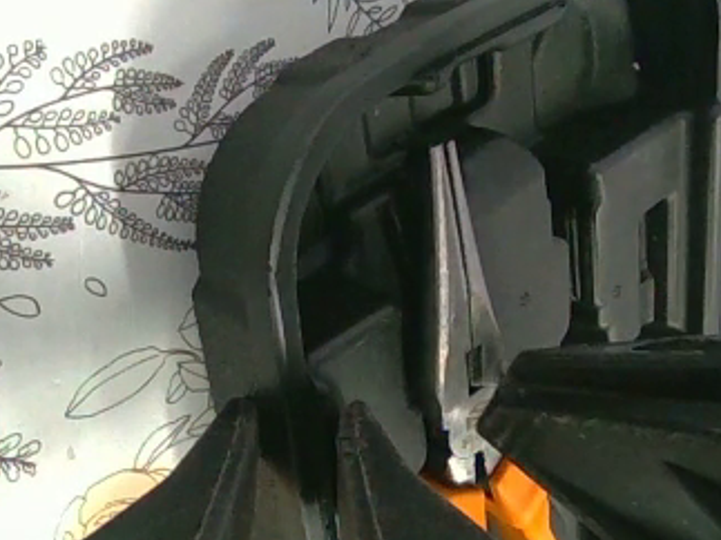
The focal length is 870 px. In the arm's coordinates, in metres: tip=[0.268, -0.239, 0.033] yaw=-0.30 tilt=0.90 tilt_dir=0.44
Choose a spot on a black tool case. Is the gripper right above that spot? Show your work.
Black tool case: pixel (679, 105)
Going straight down, the gripper lands at: (210, 378)
Offset right in the image: about 0.117 m
Offset up in the image: about 0.047 m
Image right, in the arm's axes = (cos(yaw), sin(yaw)) = (cos(-0.30), sin(-0.30)) = (0.955, -0.296)
Image up, in the arm's axes = (-sin(yaw), cos(yaw)) = (0.296, 0.955)
Move = offset right * image right + offset up * image up = 0.117 * (0.955, -0.296) + 0.047 * (0.296, 0.955) = (0.126, 0.010) m
New position = tip + move = (0.268, -0.239) + (0.126, 0.010) = (0.394, -0.229) m
Length of the move = sqrt(0.126^2 + 0.010^2) = 0.126 m
Lined up (within 0.02 m)? 0.126 >= 0.02, so no
